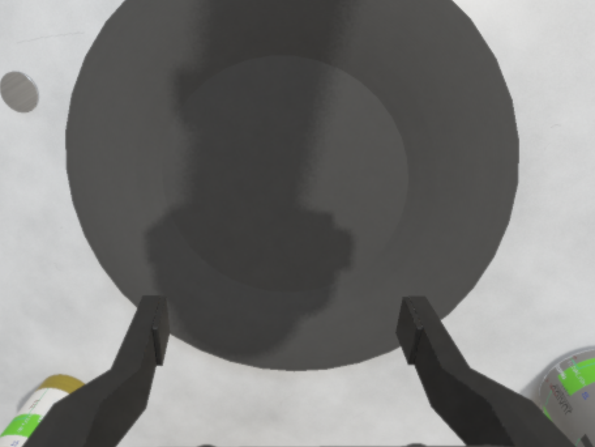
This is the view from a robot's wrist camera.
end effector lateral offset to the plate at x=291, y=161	right: 0.01 meters
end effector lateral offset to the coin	left: 0.14 meters
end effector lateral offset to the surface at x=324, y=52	right: 0.03 meters
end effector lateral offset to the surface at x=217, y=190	left: 0.03 meters
